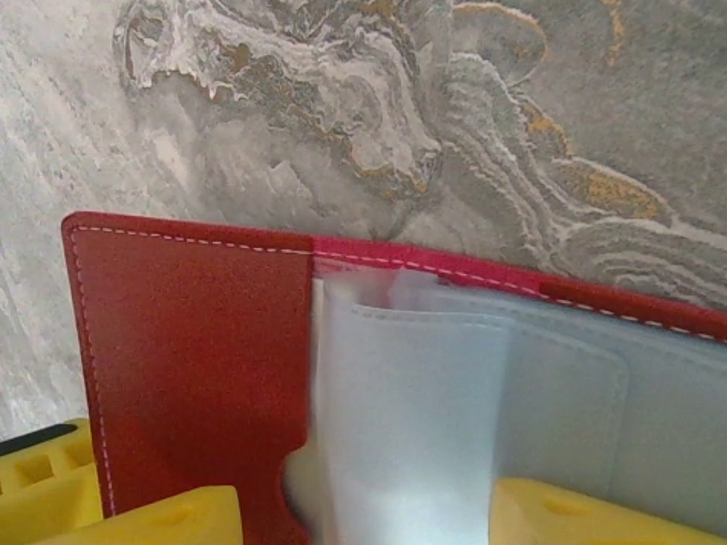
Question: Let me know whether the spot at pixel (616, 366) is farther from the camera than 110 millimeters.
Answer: No

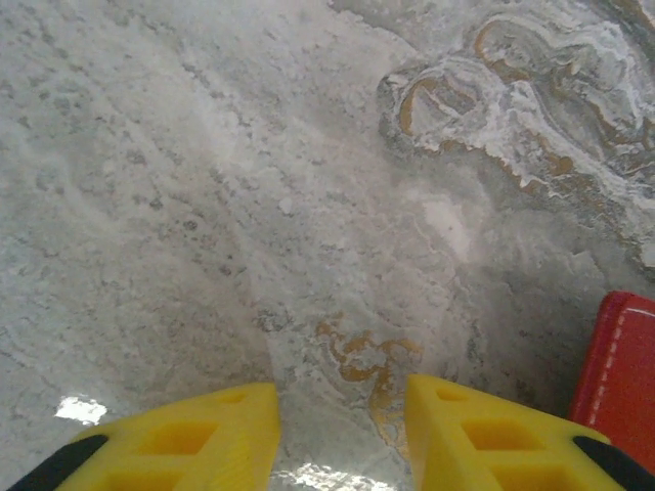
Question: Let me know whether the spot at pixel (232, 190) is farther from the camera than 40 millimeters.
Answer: Yes

